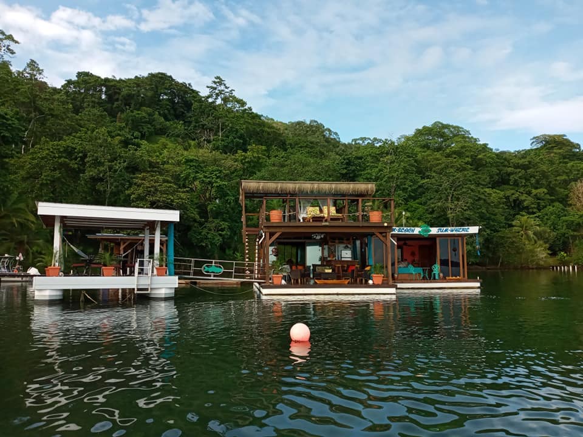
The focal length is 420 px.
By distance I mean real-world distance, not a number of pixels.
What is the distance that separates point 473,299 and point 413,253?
29.8ft

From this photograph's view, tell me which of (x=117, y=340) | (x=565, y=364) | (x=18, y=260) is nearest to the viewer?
(x=565, y=364)

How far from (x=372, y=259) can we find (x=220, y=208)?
13279 mm

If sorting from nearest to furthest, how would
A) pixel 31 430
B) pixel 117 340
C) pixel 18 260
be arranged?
pixel 31 430, pixel 117 340, pixel 18 260

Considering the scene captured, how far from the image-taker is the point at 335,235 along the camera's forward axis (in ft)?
84.3

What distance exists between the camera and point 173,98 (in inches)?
3036

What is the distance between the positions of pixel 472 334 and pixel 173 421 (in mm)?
7979

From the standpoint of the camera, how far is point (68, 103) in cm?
5381

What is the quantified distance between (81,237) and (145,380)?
2905cm

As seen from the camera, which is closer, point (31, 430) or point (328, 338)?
point (31, 430)

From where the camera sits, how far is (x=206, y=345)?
368 inches

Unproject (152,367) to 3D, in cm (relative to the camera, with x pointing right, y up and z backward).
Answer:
(-249, -266, -753)

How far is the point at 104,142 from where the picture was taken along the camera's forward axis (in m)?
32.0

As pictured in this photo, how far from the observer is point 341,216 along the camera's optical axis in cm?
2117

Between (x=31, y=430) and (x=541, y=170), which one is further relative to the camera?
(x=541, y=170)

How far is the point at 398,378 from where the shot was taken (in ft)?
22.4

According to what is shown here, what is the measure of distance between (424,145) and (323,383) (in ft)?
214

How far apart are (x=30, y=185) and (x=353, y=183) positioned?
77.8 feet

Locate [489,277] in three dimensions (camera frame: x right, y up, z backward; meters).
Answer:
(16.96, -5.08, -36.16)

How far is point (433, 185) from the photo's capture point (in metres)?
45.8

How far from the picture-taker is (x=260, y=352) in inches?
341

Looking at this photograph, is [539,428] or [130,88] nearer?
[539,428]

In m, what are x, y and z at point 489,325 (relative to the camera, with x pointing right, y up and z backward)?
(5.52, -2.99, -11.73)
